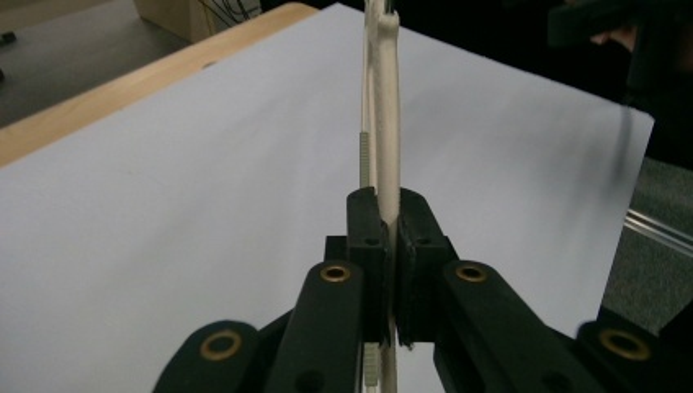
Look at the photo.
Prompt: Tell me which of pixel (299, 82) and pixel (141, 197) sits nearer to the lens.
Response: Pixel (141, 197).

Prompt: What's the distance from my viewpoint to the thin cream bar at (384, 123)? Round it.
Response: 9 cm.

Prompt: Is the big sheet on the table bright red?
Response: No, the sheet on the table is white.

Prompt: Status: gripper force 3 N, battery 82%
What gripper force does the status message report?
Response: 3 N

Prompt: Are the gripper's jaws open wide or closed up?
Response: The jaws are closed, pinched around something thin.

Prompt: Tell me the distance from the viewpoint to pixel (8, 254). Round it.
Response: 28 cm.

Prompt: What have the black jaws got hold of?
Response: A thin, cream-coloured item

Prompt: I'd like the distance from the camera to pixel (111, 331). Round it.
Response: 24 cm.

